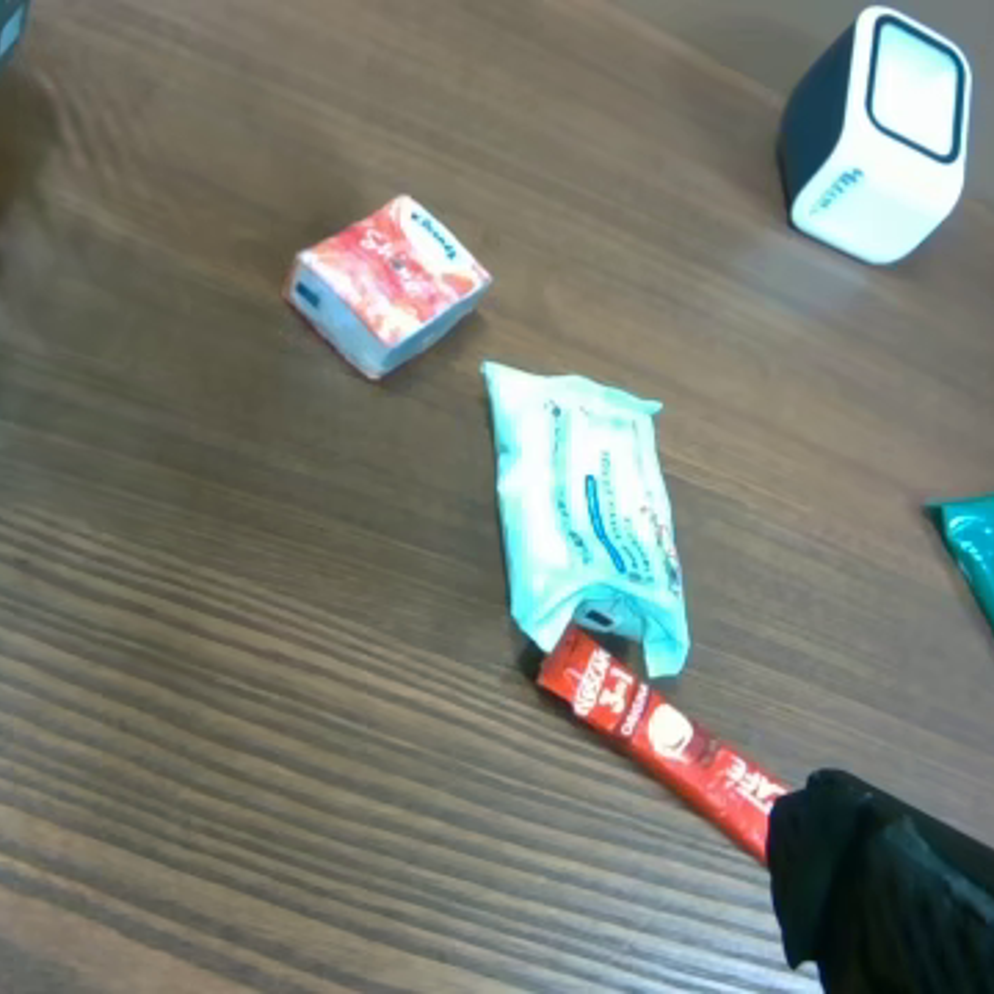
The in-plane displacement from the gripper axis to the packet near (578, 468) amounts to 8 cm right and 6 cm down.
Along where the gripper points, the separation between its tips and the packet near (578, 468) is 24 cm.
